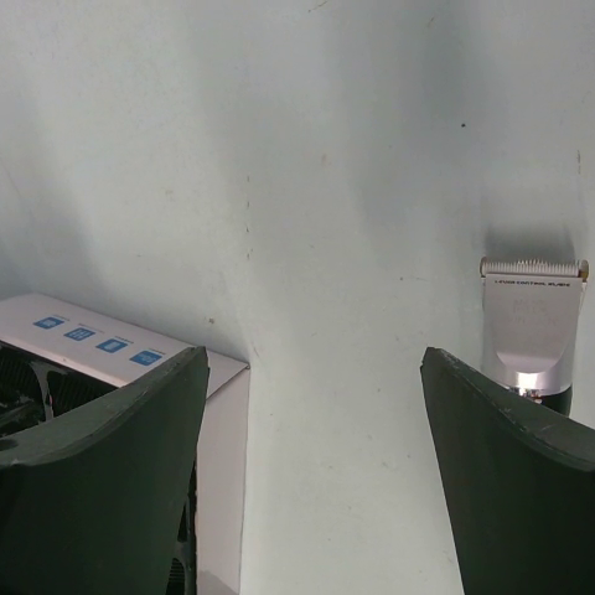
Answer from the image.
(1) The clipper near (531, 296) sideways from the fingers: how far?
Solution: About 0.097 m to the right, I think.
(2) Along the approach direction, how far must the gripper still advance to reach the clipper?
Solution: 0.050 m ahead.
